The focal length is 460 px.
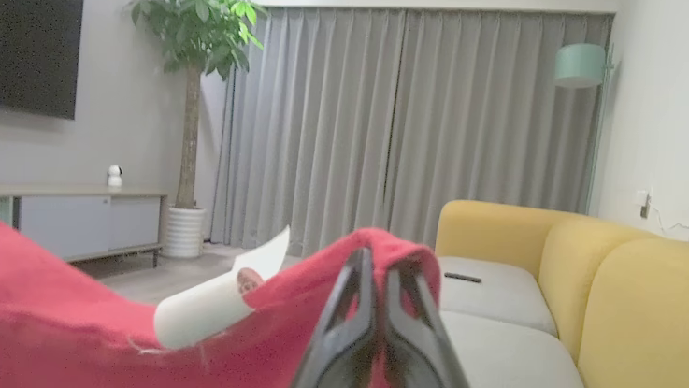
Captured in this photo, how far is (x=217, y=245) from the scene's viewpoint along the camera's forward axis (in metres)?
4.11

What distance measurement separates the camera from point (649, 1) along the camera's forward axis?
2.31 m

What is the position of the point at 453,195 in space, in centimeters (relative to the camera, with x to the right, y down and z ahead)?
(86.2, 1.5, 358.0)

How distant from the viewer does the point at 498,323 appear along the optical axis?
1286 millimetres

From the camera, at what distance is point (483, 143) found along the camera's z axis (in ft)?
11.54

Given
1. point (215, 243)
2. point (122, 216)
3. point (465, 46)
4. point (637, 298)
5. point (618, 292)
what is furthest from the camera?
point (215, 243)

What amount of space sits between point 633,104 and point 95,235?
9.686ft

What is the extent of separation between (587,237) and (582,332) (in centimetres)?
35.1

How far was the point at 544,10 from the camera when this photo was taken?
3.37 metres

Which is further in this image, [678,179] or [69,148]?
[69,148]

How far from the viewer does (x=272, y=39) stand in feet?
13.58

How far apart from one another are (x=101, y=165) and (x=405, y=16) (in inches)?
97.86

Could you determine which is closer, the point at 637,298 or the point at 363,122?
the point at 637,298

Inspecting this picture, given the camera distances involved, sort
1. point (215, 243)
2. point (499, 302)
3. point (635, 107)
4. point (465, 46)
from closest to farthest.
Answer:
point (499, 302)
point (635, 107)
point (465, 46)
point (215, 243)

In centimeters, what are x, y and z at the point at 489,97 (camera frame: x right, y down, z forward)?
(111.4, -73.9, 351.6)

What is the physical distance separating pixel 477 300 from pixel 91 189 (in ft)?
7.11

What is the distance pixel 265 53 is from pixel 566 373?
3755 millimetres

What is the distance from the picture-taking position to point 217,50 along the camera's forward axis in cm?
332.2

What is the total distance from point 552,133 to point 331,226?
1885mm

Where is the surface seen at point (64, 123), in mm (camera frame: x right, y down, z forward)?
(-1602, -399, 2761)

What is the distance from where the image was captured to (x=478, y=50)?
356.2 centimetres

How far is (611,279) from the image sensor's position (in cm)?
107.7

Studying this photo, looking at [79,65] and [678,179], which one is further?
[79,65]
